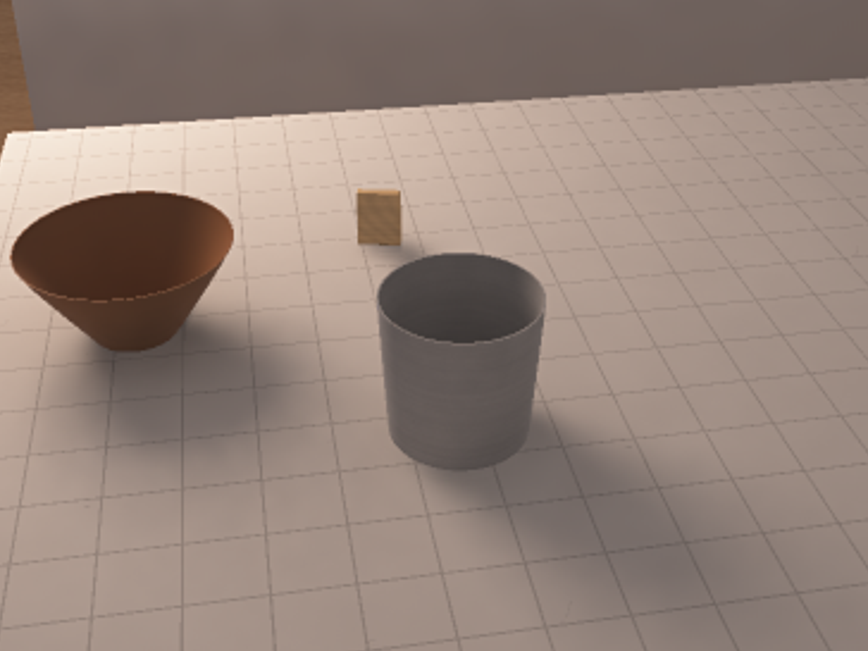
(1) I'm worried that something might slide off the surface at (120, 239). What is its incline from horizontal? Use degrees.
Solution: 58 deg
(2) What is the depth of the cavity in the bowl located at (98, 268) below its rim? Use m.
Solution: 0.07 meters
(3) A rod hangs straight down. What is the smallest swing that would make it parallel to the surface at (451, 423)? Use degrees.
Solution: 4 deg
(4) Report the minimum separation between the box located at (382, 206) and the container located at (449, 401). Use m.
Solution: 0.20 meters
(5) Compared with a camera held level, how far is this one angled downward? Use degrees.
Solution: 34 deg
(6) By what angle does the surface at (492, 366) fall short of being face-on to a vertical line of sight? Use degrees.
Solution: 87 deg
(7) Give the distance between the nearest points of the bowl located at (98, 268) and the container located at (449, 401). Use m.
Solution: 0.14 meters
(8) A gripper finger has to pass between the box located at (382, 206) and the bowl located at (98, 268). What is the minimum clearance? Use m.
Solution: 0.13 meters
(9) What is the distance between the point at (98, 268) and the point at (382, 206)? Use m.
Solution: 0.24 meters
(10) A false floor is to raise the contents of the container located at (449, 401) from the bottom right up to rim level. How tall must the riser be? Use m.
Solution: 0.10 meters
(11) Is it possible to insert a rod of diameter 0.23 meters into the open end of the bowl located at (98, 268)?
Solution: no
